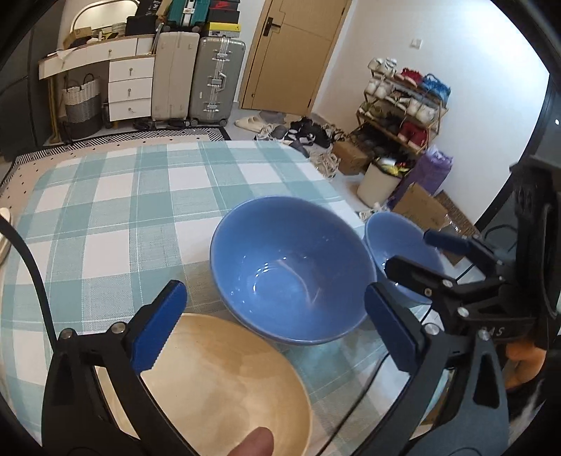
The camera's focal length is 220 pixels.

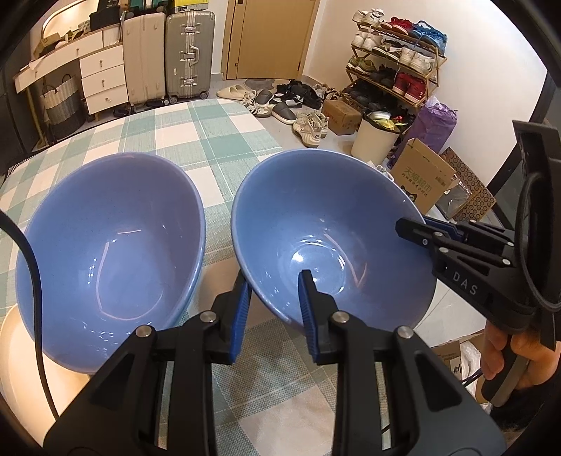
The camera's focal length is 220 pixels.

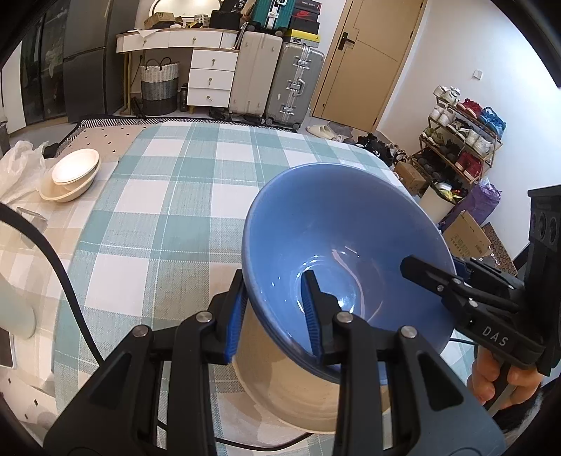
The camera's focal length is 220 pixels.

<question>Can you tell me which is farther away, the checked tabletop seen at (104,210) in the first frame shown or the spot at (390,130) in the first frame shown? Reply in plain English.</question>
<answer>Looks like the spot at (390,130) in the first frame shown.</answer>
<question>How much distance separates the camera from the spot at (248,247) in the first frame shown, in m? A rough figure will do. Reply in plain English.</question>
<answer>Approximately 0.3 m.</answer>
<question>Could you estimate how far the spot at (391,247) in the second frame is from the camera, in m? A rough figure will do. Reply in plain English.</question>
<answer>0.2 m.</answer>
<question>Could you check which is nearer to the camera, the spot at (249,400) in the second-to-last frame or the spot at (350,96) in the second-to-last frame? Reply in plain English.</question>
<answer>It looks like the spot at (249,400) in the second-to-last frame is nearer.</answer>
